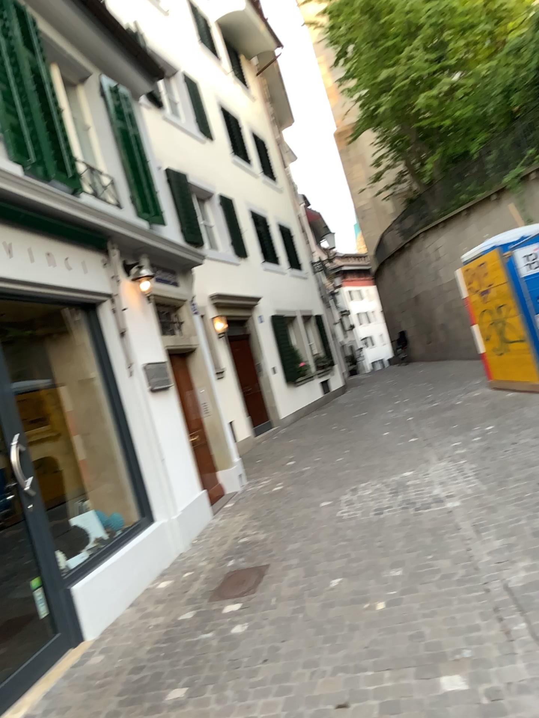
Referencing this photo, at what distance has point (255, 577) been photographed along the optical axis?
4.21m

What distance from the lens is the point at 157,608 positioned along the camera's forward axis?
4.12 m

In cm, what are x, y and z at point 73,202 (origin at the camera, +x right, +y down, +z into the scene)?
(-155, -122, 469)

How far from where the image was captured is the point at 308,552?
4.43 m

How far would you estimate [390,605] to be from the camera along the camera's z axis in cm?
325

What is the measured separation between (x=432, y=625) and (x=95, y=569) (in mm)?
2442

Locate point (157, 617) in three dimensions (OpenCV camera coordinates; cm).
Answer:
(-75, 173, 397)

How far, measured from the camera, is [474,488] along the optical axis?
194 inches

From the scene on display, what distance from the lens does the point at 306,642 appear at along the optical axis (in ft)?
10.2

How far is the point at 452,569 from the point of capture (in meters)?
3.50

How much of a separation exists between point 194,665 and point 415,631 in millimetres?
1185

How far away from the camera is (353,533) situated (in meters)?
4.60

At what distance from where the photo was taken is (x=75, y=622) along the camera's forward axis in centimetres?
384

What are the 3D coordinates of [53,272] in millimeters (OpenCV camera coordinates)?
(-1653, -647, 4551)
